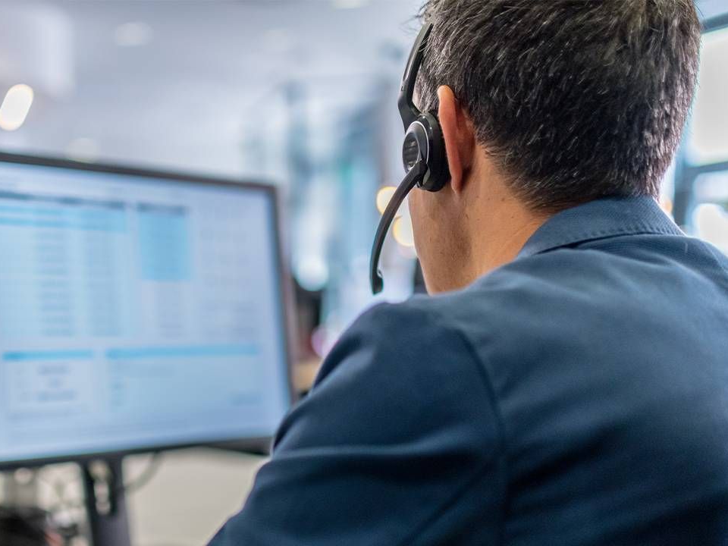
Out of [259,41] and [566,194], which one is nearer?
[566,194]

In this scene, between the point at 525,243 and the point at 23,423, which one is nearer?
the point at 525,243

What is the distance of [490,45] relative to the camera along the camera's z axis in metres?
0.59

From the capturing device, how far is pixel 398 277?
22.4 ft

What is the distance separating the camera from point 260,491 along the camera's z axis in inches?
18.9

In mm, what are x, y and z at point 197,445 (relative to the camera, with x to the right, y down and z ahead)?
(-208, 216, 1026)

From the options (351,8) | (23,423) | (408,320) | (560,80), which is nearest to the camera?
(408,320)

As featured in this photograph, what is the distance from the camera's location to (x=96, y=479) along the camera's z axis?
99cm

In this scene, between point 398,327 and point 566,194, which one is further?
point 566,194

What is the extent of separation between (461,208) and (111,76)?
7.83 m

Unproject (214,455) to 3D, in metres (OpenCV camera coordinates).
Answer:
(-0.29, 0.36, 1.60)

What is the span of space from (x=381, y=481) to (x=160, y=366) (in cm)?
61

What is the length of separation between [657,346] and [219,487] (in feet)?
3.43

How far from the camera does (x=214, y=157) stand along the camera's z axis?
10574 mm

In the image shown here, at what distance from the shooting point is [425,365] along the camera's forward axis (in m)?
0.45

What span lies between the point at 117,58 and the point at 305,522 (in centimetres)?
752

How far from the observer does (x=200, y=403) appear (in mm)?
1040

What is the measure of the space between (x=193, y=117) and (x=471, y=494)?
9.42 m

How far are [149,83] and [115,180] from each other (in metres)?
7.50

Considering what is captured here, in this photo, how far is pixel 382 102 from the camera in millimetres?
8372

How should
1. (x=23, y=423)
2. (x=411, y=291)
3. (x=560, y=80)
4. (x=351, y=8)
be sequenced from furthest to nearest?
(x=351, y=8), (x=411, y=291), (x=23, y=423), (x=560, y=80)

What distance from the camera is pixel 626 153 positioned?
1.91 ft

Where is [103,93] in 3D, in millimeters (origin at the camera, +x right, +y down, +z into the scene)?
(-2644, -1821, 8310)
